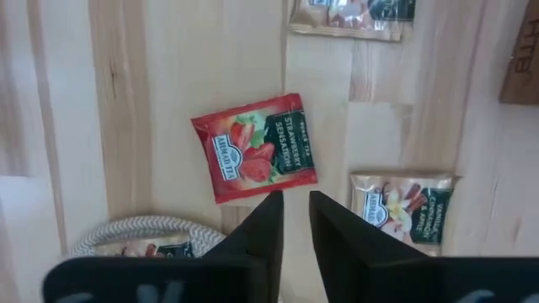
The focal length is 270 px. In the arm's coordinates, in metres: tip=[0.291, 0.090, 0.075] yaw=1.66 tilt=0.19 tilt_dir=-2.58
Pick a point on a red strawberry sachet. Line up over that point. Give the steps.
Red strawberry sachet: at (253, 135)
Going straight down, the gripper lands at: (296, 156)
Gap right in the image ~ -0.029 m
Gap up in the image ~ 0.015 m
Image right, in the arm's axes = (cos(yaw), sin(yaw)) = (cos(1.66), sin(1.66)) = (-0.089, 0.996)
Image up, in the arm's axes = (-sin(yaw), cos(yaw)) = (-0.996, -0.089)
Move = gap right * image right + gap up * image up = -0.029 * (-0.089, 0.996) + 0.015 * (-0.996, -0.089) = (-0.012, -0.030) m
Target = tip + move = (0.291, 0.090) + (-0.012, -0.030) = (0.279, 0.060) m
Distance to move = sqrt((-0.012)**2 + (-0.030)**2) = 0.032 m
Already lined up (within 0.02 m)? 0.032 >= 0.02, so no
